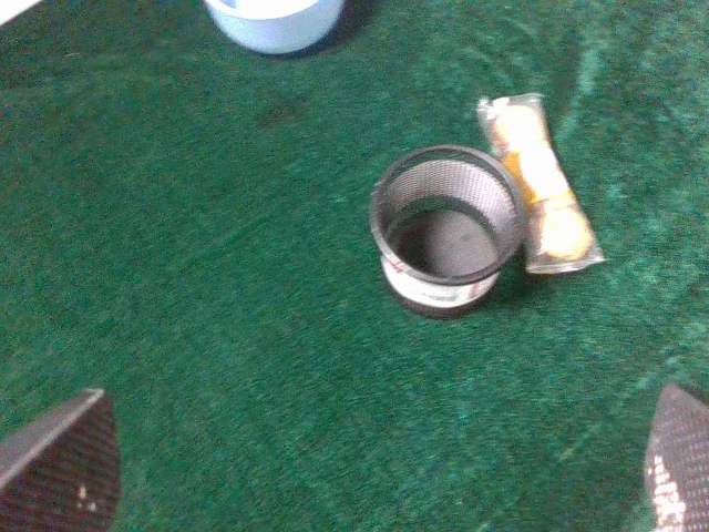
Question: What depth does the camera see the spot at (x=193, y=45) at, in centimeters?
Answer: 54.8 cm.

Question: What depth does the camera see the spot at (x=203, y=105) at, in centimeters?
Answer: 53.0 cm.

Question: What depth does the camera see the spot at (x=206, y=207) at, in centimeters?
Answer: 50.1 cm.

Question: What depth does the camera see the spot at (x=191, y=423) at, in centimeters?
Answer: 45.1 cm.

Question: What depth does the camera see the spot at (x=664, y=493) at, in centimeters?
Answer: 10.5 cm.

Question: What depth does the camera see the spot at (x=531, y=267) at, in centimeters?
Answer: 44.8 cm.

